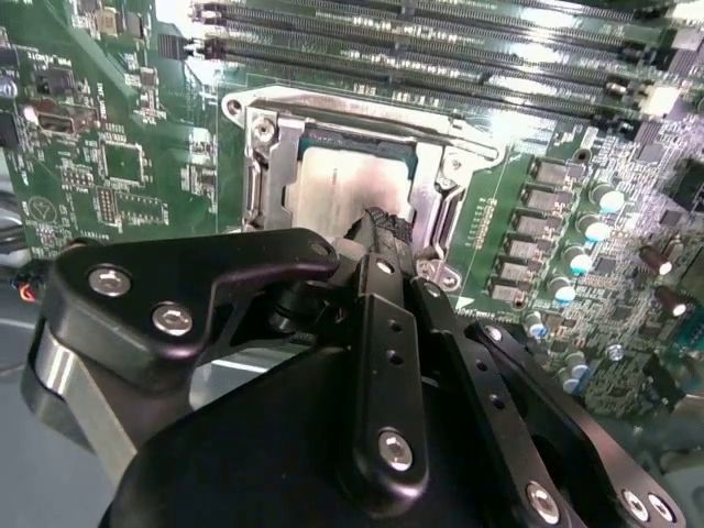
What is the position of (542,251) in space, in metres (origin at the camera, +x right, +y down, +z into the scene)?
(0.077, -0.004, 0.174)

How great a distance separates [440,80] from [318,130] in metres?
0.04

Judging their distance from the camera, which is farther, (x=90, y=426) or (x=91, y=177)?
(x=91, y=177)

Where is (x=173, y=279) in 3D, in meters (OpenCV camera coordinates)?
(-0.031, 0.003, 0.077)

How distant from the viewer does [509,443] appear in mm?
74

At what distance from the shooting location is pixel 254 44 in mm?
145

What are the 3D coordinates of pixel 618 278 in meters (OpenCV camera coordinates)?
(0.110, 0.007, 0.177)

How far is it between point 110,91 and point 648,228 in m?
0.21

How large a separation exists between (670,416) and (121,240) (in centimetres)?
25.7

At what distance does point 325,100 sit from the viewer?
5.96 inches

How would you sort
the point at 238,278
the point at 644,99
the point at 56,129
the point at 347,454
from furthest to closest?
the point at 56,129
the point at 644,99
the point at 238,278
the point at 347,454

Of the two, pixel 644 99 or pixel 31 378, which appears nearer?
pixel 31 378

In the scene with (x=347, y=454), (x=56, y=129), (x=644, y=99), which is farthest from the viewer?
(x=56, y=129)

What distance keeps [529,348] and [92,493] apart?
0.17 m

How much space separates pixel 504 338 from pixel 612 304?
94 mm

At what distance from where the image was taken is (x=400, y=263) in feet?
0.46

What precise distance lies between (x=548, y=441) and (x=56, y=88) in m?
0.19

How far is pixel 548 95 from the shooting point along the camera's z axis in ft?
0.47

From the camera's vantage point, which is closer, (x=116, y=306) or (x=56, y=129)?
(x=116, y=306)

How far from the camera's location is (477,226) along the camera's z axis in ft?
0.56

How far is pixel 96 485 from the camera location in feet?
0.51

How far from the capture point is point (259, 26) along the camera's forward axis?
0.464 feet

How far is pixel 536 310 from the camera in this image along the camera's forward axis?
189 mm
